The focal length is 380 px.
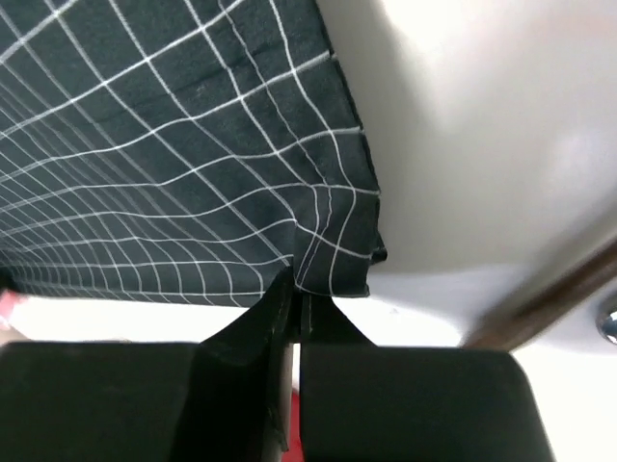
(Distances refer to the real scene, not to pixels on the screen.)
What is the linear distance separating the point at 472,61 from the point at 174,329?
23.3 centimetres

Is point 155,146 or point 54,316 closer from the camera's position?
point 155,146

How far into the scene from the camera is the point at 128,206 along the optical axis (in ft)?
0.57

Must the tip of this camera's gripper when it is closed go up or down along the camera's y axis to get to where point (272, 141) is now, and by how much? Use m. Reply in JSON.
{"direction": "up", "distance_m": 0.045}

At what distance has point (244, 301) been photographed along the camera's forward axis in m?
0.18

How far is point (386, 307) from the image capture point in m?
0.15

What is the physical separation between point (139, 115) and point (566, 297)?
14.3cm

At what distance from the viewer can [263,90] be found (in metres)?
0.10

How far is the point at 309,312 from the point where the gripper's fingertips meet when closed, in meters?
0.05

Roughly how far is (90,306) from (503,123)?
30.9cm

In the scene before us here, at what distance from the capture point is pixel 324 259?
120 millimetres

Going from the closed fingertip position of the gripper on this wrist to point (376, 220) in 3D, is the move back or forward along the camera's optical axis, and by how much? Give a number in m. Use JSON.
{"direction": "back", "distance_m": 0.035}

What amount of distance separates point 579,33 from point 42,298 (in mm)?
402

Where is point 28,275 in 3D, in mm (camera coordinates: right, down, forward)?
(-237, 39, 307)

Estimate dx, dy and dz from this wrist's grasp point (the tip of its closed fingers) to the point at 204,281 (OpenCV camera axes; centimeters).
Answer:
(-5.1, 0.8, 4.2)

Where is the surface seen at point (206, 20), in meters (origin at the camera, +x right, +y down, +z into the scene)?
(-0.028, -0.052, 0.094)

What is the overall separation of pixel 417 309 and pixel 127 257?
0.533 ft

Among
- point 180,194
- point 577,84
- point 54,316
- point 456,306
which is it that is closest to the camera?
point 577,84

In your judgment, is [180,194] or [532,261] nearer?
[532,261]

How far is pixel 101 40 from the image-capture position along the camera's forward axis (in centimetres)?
11.0

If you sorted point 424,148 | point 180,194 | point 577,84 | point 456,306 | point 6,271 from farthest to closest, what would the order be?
point 6,271
point 180,194
point 456,306
point 424,148
point 577,84

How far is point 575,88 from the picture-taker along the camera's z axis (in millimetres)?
75

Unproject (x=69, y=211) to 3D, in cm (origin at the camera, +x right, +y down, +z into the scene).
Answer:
(-13.3, -0.9, 20.2)

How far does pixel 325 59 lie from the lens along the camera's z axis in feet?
0.29

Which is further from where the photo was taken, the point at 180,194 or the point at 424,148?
the point at 180,194

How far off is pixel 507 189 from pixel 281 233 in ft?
0.26

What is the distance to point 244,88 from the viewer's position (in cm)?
10.4
